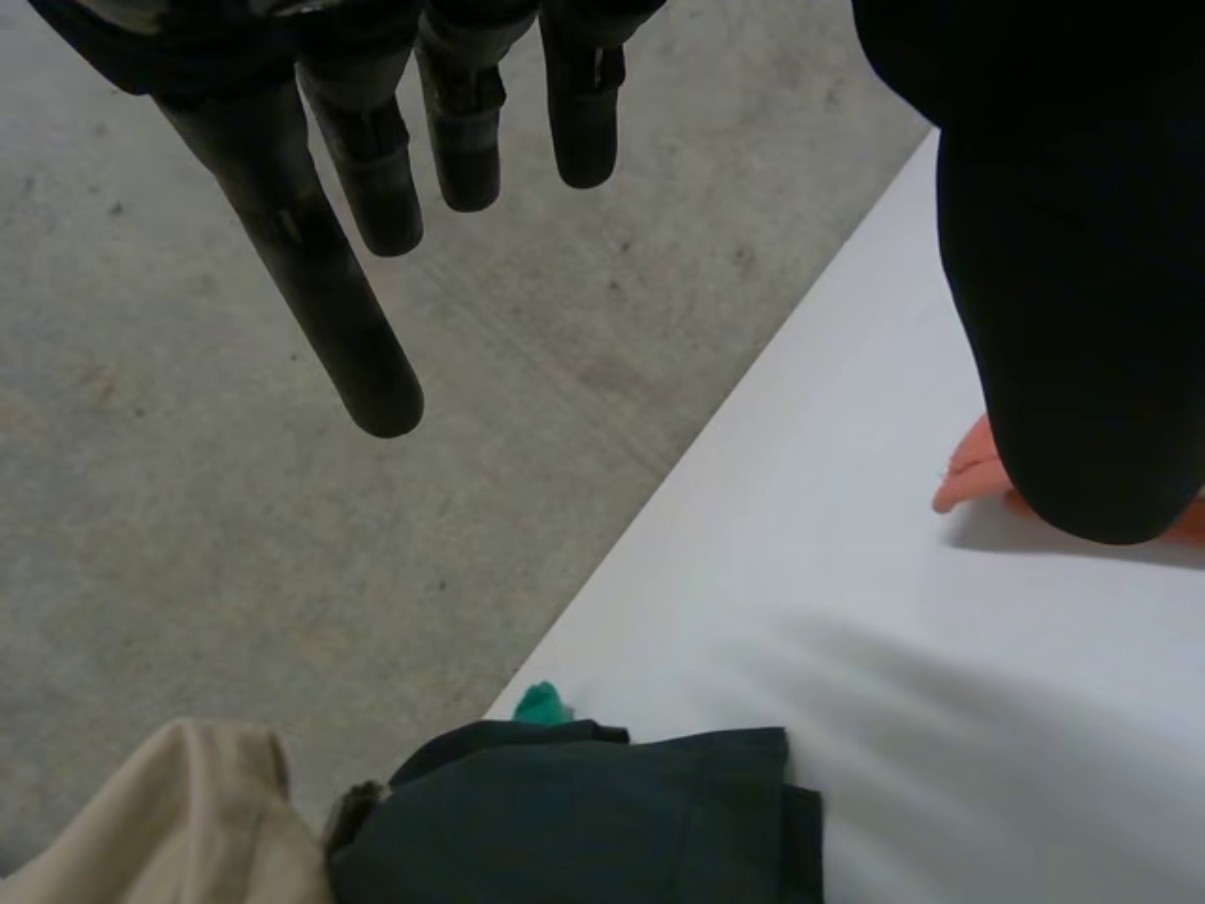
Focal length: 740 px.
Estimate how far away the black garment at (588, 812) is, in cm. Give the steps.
Actual size ≈ 15.7 cm
Endpoints: (373, 812), (819, 812)
Apparent size = 819 − 373 = 446 px
Depth = focal length × actual size / apparent size = 740 × 15.7 / 446 = 26.0 cm
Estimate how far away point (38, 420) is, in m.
0.56
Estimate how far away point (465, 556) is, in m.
0.65
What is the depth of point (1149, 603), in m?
0.22
